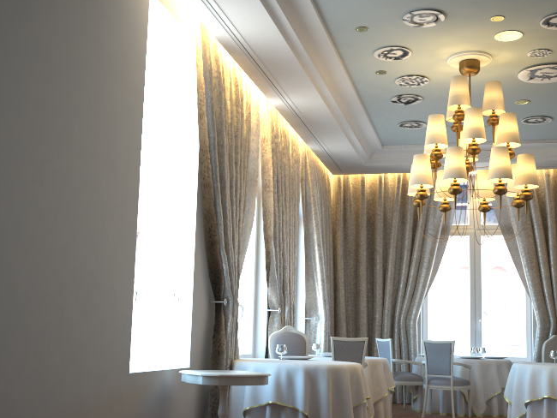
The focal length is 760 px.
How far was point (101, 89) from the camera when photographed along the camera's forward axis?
19.0ft

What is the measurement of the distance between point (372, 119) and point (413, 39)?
307cm

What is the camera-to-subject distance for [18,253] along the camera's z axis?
4.68m

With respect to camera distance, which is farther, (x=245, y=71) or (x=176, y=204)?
(x=245, y=71)

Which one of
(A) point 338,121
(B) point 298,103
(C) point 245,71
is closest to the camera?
(C) point 245,71

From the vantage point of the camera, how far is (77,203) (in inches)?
212

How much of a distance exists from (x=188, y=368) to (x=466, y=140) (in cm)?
383

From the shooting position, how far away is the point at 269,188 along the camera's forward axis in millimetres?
9957

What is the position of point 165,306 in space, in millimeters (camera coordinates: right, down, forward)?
(-1135, 980, 7620)

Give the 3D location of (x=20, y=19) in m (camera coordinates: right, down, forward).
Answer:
(-1.61, -1.18, 4.76)

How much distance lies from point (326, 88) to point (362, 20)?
1622 millimetres

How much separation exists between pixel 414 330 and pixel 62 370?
880 cm

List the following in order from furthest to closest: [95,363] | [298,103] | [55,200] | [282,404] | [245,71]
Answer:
1. [298,103]
2. [245,71]
3. [282,404]
4. [95,363]
5. [55,200]

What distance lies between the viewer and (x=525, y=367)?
31.9 feet

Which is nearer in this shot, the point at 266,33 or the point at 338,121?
the point at 266,33

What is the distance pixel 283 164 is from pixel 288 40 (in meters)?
2.94

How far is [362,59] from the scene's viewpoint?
8920 mm

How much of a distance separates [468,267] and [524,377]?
33.8 feet

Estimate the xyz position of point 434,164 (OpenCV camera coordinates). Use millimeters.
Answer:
(1807, -509, 8818)

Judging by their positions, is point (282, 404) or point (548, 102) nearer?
point (282, 404)

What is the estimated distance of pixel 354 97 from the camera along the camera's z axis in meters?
10.1

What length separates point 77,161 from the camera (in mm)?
5406

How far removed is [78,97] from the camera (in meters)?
5.44
